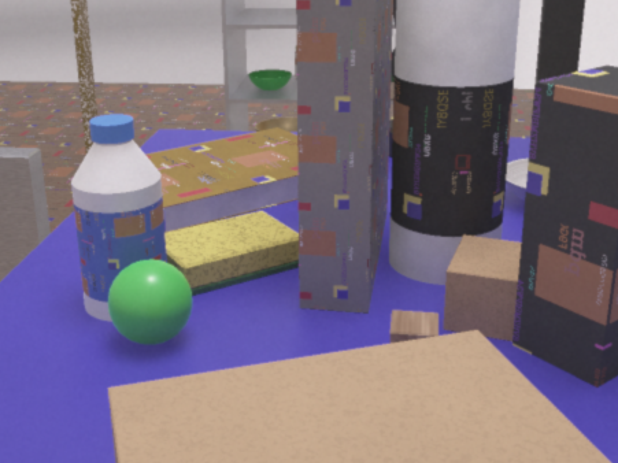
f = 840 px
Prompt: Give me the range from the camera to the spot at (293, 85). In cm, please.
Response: Roughly 239.7 centimeters.

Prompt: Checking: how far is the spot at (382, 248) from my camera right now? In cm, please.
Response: Roughly 71.5 centimeters.

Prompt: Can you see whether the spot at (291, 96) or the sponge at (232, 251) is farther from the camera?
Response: The spot at (291, 96).

